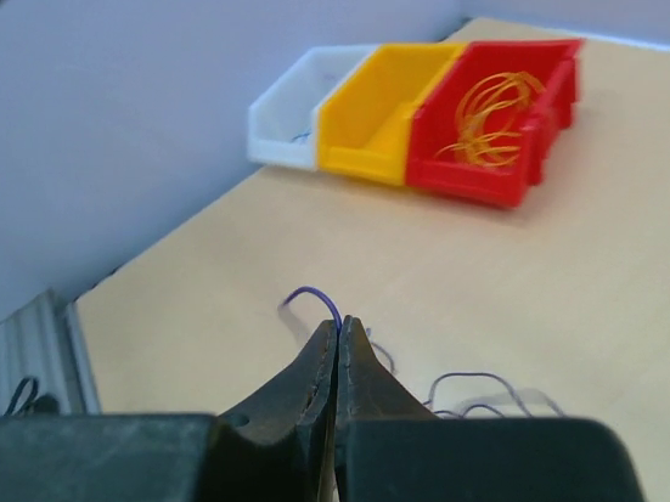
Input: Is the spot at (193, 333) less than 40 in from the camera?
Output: yes
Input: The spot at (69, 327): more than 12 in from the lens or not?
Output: yes
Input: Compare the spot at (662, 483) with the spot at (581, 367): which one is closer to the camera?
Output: spot at (662, 483)
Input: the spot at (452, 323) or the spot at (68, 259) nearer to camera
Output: spot at (452, 323)
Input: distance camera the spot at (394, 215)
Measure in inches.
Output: 19.7
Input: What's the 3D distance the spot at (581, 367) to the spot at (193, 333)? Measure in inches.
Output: 14.1
